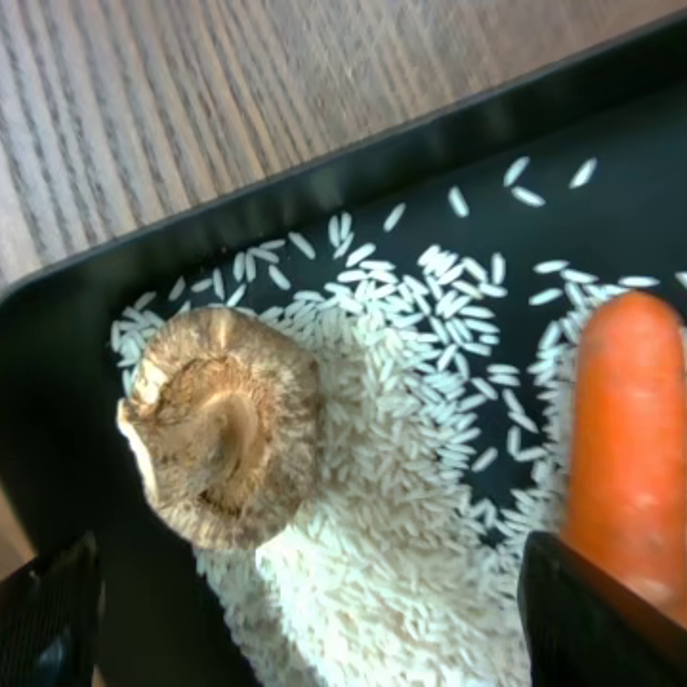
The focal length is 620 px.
Operator: What is the forward (approach-axis) distance from the jaw tips to the orange carrot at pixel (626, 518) in mm? No need to be exact.
Robot: 20 mm
Operator: Is the gripper pointing at the orange carrot tightly enough, meaning within 30 mm?
Robot: no
